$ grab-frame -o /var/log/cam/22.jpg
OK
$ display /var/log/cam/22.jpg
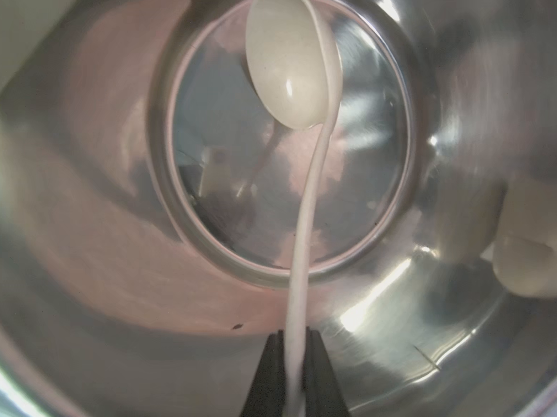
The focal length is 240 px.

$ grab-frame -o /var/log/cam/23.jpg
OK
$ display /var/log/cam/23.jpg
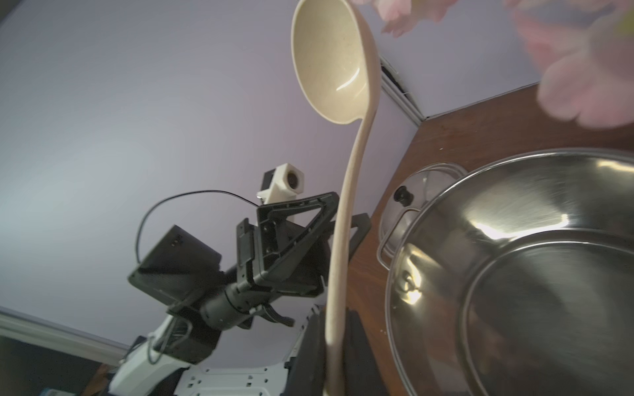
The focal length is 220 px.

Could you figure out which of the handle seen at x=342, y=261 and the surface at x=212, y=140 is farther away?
The surface at x=212, y=140
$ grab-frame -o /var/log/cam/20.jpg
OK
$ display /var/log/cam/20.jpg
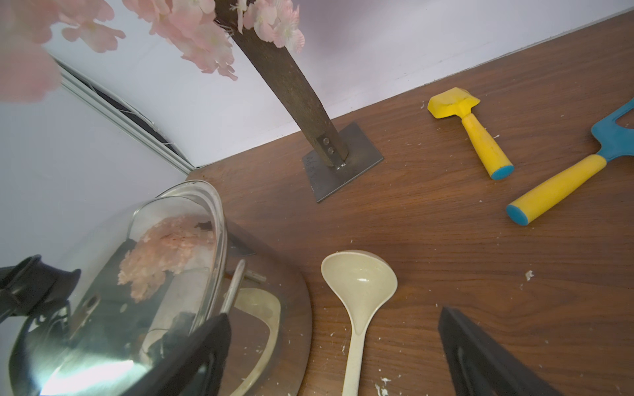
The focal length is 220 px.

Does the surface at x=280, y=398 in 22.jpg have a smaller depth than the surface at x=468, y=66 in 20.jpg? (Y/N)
Y
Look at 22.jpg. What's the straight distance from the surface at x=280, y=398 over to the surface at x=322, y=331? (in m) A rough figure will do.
0.13 m
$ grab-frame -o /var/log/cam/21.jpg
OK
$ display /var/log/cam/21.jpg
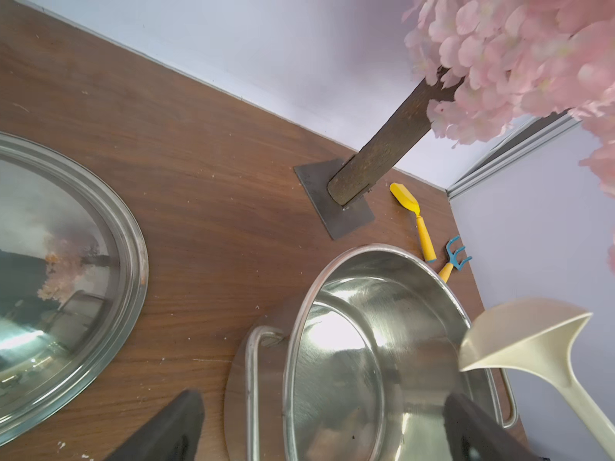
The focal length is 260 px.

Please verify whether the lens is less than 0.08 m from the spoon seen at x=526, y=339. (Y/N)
N
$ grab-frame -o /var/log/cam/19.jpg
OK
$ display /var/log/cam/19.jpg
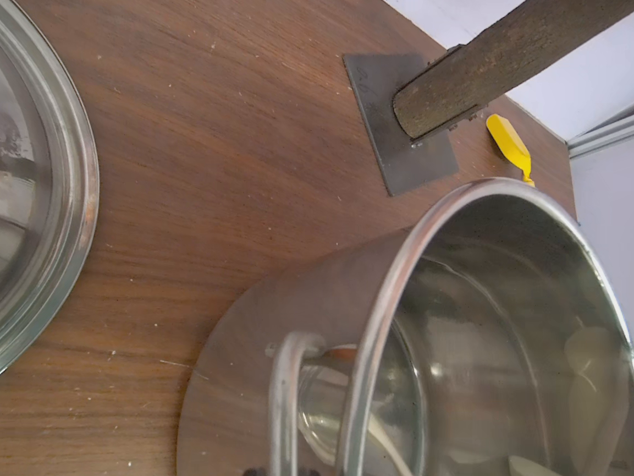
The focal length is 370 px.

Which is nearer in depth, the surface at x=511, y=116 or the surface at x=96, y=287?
The surface at x=96, y=287
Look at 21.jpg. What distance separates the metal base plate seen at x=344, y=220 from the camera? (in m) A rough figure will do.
0.50 m
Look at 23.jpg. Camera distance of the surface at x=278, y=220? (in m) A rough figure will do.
0.21 m
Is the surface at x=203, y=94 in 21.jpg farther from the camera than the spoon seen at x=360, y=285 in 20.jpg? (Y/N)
Y
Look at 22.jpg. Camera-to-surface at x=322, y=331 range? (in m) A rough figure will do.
0.19 m
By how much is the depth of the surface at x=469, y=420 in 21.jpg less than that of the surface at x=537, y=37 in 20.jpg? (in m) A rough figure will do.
0.30 m
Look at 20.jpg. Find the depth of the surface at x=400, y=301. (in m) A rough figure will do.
0.27 m
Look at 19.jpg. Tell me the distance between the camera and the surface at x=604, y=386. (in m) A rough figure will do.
0.26 m
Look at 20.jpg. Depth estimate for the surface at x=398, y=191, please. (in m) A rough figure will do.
0.35 m
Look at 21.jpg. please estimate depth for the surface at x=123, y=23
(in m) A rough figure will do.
0.42 m
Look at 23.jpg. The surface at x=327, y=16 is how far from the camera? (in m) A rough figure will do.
0.15 m
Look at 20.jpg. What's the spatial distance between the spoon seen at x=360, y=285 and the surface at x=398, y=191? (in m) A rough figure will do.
0.15 m
